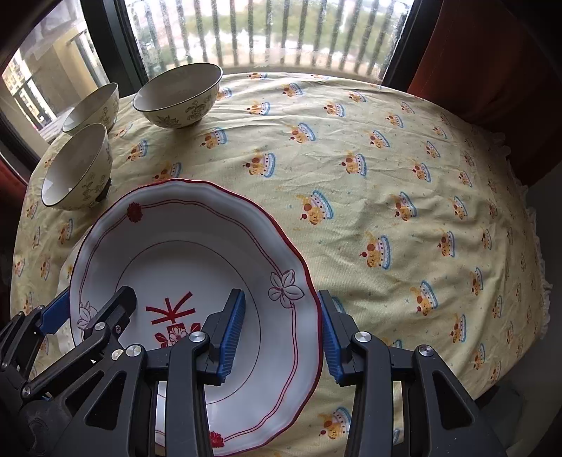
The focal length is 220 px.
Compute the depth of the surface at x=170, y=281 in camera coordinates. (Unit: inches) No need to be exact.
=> It's about 5 inches away.
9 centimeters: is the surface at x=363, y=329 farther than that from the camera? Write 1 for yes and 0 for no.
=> 1
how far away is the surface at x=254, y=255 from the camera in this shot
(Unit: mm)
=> The camera is 120 millimeters from the surface at x=254, y=255.
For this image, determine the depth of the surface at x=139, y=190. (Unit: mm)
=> Maybe 118 millimeters.
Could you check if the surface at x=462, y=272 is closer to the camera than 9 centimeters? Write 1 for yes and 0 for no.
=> 0
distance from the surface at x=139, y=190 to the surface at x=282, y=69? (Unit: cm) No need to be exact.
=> Somewhere around 209 centimeters.
